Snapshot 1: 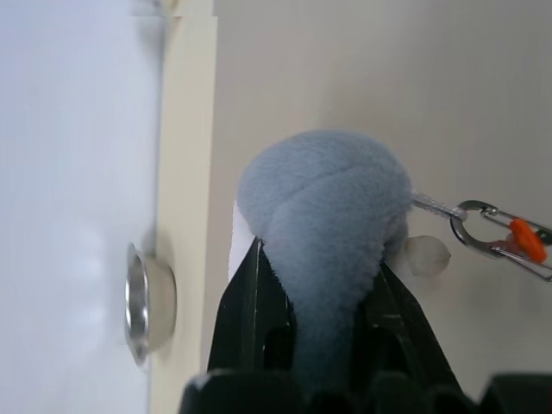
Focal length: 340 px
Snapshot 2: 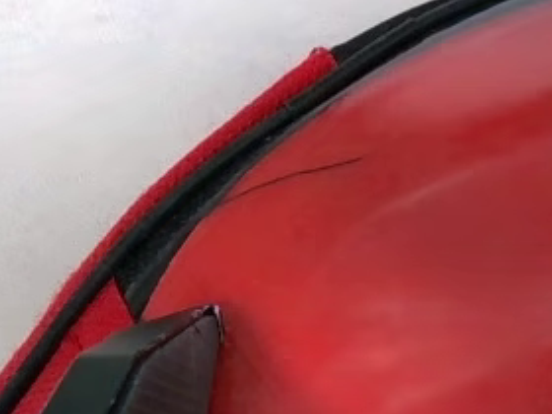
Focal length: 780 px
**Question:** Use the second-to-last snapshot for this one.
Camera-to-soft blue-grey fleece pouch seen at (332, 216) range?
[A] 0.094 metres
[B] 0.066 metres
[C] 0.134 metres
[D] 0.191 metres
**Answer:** B

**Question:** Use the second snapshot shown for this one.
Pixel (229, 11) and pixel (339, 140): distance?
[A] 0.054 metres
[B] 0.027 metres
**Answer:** A

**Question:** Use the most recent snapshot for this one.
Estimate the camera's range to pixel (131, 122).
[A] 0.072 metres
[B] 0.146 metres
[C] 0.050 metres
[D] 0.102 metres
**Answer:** B

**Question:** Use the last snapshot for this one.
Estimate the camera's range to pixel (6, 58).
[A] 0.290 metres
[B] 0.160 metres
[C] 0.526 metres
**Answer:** B

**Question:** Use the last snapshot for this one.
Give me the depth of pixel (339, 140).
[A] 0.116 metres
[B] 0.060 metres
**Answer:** A

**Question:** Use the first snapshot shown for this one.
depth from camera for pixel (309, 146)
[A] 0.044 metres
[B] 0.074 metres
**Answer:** B

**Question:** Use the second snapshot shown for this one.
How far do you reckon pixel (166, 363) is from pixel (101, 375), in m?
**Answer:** 0.009 metres

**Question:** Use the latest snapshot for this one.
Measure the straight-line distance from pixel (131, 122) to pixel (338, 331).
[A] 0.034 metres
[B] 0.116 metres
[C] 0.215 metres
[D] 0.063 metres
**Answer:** D

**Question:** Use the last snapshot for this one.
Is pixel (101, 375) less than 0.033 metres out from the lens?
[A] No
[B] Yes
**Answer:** A

